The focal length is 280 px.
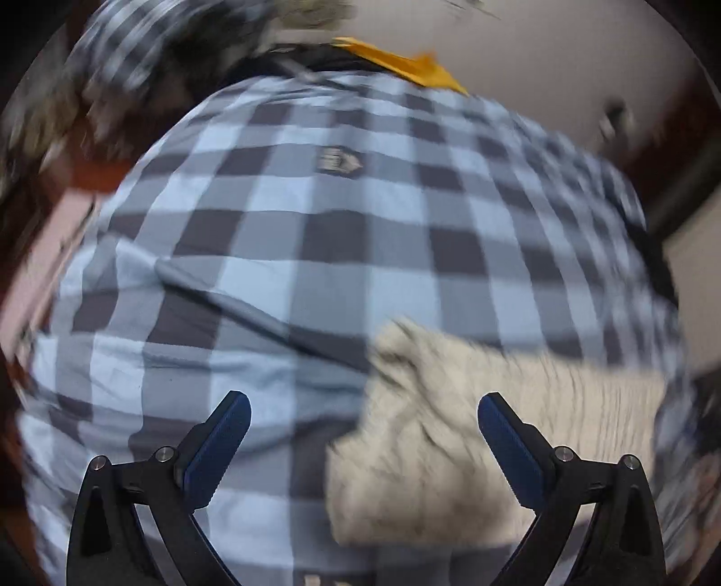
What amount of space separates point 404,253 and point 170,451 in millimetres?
276

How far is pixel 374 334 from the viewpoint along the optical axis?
0.814 feet

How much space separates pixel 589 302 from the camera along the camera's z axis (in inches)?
13.36

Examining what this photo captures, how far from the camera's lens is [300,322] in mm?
239

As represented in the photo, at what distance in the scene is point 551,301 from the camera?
31.8cm

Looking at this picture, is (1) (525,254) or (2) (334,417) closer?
(2) (334,417)

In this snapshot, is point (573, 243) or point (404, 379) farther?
point (573, 243)

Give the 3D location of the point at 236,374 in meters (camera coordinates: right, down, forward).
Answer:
(-0.106, 0.051, 0.206)

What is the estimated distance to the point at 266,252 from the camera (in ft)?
0.867

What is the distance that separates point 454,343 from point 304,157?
309mm

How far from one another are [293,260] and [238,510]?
0.770ft

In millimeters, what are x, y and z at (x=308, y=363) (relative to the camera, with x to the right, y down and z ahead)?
(-48, 42, 222)

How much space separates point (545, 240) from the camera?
369mm

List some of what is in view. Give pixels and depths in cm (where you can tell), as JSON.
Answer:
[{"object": "checked bedcover", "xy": [316, 235], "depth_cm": 28.4}, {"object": "cream knit garment", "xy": [451, 451]}]

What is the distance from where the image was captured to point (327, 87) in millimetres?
448

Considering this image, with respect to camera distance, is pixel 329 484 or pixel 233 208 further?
pixel 233 208

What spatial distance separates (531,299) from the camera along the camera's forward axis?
0.310 metres

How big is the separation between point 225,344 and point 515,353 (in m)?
0.290
